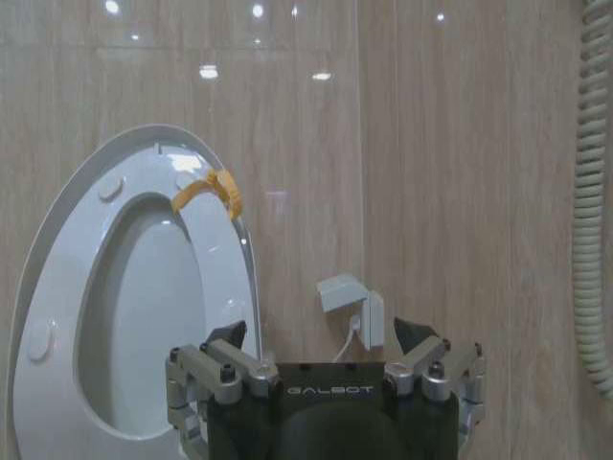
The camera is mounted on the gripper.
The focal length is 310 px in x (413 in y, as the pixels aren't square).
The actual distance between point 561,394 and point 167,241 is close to 59.0 cm.
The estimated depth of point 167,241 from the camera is 57.1 cm.
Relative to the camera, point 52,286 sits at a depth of 49.1 cm.
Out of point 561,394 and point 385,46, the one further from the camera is point 385,46.
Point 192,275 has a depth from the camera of 56.7 cm.
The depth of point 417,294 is 59.4 cm.
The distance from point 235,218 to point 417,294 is 35.6 cm.
